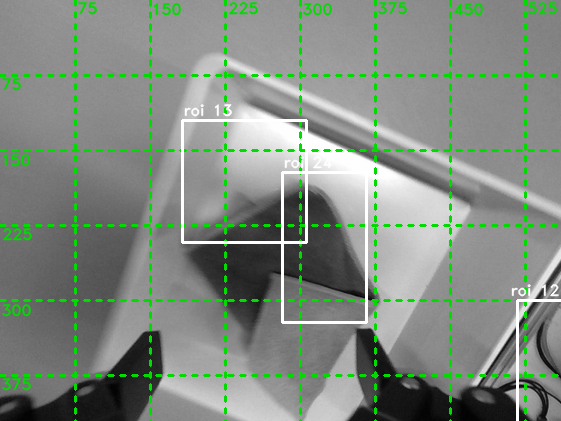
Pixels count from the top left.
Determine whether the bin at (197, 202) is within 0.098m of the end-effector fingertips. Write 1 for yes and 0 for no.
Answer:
0
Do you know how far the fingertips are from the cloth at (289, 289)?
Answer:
around 0.139m
